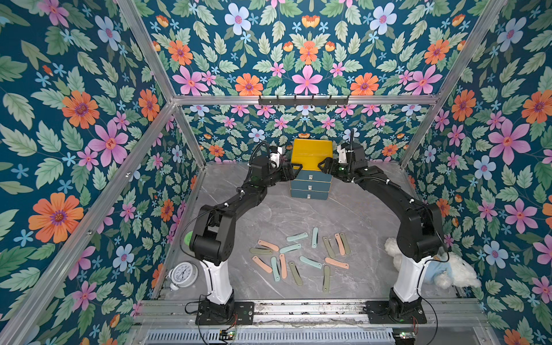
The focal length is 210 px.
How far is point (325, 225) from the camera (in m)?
0.979
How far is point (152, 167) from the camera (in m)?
0.854
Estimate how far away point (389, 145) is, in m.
1.166
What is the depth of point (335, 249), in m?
0.901
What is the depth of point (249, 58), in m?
0.820
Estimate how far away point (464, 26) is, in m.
0.749
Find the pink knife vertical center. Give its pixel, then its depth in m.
(282, 256), 0.880 m
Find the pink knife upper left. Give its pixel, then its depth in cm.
(265, 243), 91.3 cm
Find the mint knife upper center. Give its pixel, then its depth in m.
(305, 235), 0.938 m
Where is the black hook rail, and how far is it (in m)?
(278, 102), 0.936 m
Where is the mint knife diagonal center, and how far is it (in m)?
(302, 258), 0.878 m
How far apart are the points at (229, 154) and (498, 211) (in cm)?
119.4
